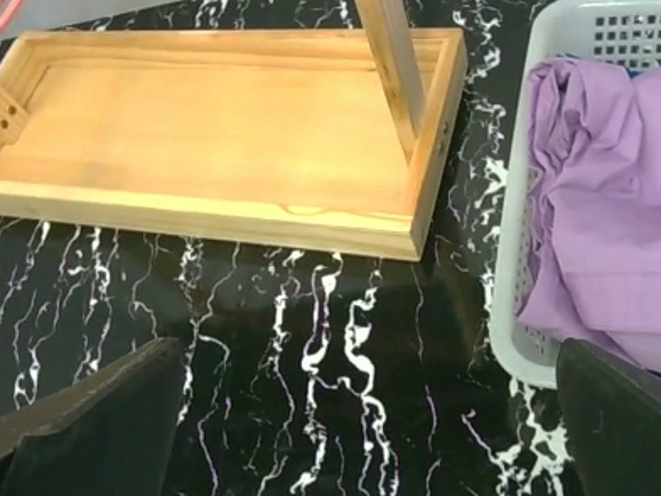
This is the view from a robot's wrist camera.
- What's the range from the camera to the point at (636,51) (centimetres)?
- About 56.6 centimetres from the camera.
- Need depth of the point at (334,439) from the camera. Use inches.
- Roughly 21.1 inches from the viewpoint.
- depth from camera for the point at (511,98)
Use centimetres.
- Roughly 65.6 centimetres.
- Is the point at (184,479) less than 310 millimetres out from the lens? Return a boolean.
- False
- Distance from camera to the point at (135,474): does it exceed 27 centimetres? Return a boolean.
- False
